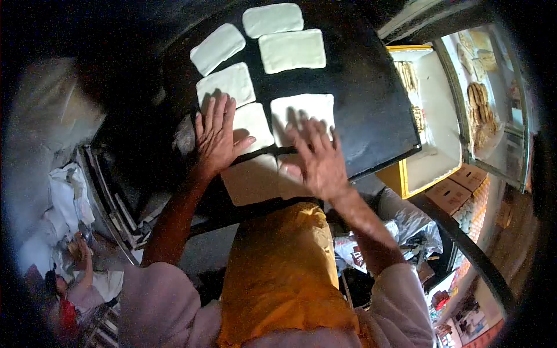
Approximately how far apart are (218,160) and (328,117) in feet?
0.866

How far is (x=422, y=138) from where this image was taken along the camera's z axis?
71.5 centimetres

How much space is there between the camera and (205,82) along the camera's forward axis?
0.396 m

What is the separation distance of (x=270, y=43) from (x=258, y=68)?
0.253ft

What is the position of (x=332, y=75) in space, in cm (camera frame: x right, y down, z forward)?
(14.2, -24.6, 36.6)

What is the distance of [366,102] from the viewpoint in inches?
14.70

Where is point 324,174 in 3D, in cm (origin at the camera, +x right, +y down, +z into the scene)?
(9.7, -0.3, 33.7)

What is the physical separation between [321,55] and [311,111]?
0.156m

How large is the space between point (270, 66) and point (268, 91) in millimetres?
63

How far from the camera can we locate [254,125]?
16.05 inches

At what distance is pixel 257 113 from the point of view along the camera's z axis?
0.402m

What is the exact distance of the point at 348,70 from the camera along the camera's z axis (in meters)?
0.359

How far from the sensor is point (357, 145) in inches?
15.73

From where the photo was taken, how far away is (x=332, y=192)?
33.9cm

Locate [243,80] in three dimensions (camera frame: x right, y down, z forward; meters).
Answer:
(-0.074, -0.234, 0.382)

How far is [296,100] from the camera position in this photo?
0.385 m

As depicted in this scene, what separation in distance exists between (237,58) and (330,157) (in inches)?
13.14

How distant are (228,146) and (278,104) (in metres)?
0.150
